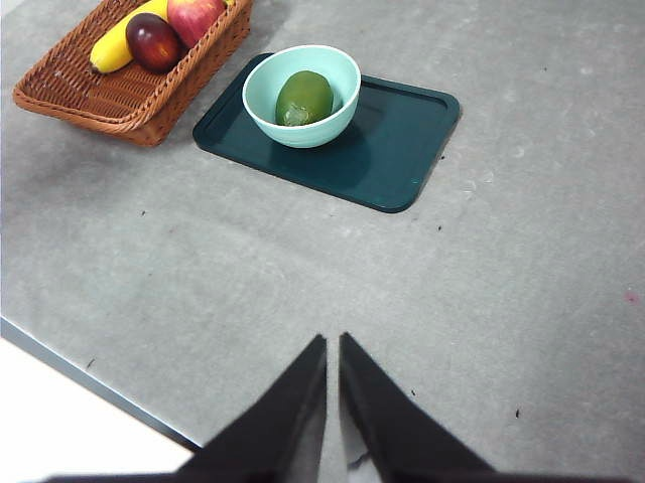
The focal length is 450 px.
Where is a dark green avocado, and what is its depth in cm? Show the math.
Position in the image: (303, 98)
Edge pixels: (277, 98), (333, 98)
Apparent span = 333 - 277 = 56 px
True span ≈ 5.8 cm
Distance = focal length * true span / apparent span = 450 * 5.8 / 56 = 46.6 cm
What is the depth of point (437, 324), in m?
0.37
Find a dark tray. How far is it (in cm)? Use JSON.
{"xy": [393, 151], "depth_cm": 47.3}
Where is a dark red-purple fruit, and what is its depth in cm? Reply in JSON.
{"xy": [154, 41], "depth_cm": 53.3}
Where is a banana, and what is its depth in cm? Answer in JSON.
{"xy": [120, 38], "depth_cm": 55.8}
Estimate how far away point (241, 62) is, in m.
0.59
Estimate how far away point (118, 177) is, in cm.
50.8
